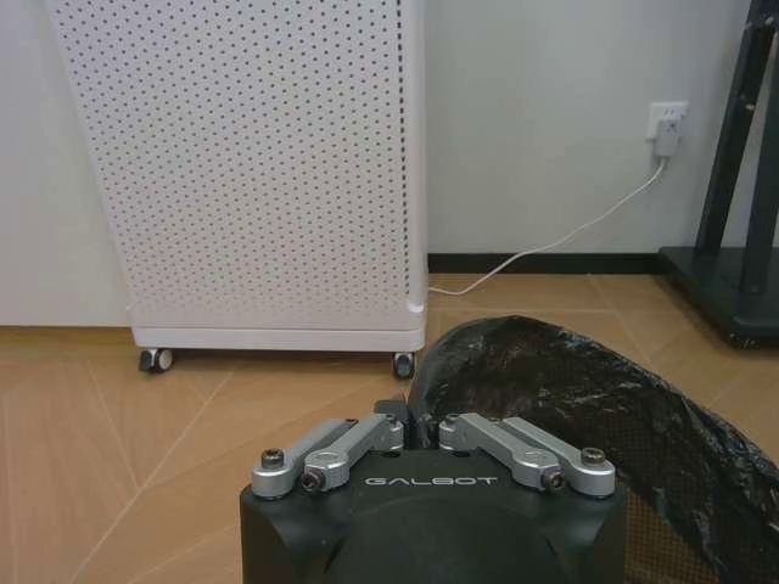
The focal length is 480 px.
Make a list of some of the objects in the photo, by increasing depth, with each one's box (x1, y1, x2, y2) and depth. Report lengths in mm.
- white pegboard rack: [49, 0, 426, 352], 741 mm
- black metal stand: [660, 0, 779, 348], 969 mm
- white power adapter: [654, 119, 682, 158], 1110 mm
- white wall socket: [646, 101, 689, 140], 1118 mm

